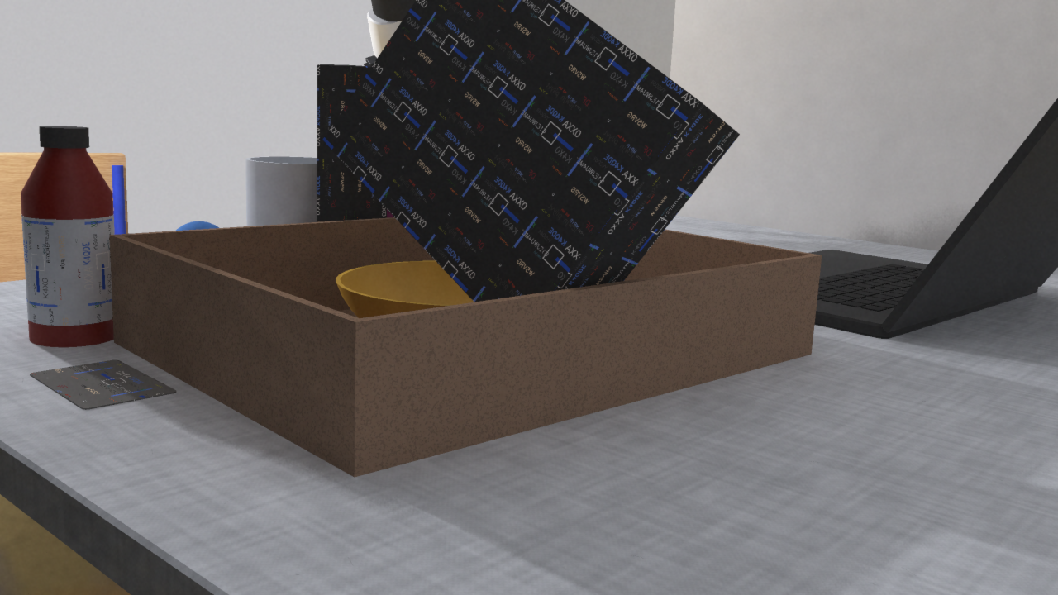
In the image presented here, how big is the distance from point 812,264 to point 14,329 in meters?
0.574

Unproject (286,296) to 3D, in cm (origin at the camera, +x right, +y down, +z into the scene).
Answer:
(-12.2, -0.1, 49.3)

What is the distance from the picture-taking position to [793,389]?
63.6 centimetres

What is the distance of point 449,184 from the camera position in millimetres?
598

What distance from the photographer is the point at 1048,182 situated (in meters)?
0.776

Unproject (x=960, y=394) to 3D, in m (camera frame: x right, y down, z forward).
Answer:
(0.284, 0.064, 0.642)

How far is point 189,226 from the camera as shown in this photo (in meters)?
0.857

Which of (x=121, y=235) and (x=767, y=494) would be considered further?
(x=121, y=235)

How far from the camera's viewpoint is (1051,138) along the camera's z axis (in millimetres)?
703

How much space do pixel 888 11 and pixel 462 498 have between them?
44.24 inches

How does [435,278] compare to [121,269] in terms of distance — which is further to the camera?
[435,278]

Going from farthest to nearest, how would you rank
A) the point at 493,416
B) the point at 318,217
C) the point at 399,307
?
the point at 318,217
the point at 399,307
the point at 493,416

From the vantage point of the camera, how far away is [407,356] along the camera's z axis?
0.469m

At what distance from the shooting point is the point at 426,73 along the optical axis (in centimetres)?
62.1

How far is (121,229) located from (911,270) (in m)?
2.084

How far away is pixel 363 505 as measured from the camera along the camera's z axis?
1.410ft

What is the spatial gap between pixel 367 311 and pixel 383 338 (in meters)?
0.185

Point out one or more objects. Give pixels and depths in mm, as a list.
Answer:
- bottle [67,243]: 643 mm
- laptop [968,264]: 793 mm
